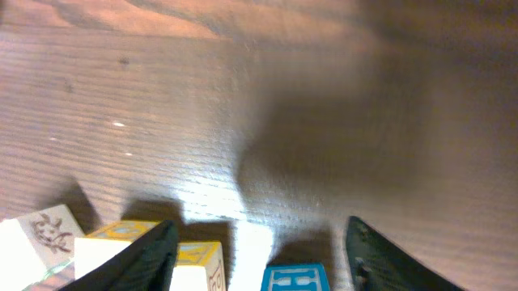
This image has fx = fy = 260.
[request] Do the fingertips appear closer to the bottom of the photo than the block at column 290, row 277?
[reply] no
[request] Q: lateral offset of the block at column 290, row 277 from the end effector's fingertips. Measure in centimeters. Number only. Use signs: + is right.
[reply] +1.6
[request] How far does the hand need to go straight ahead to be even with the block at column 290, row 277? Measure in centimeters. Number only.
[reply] 1.4
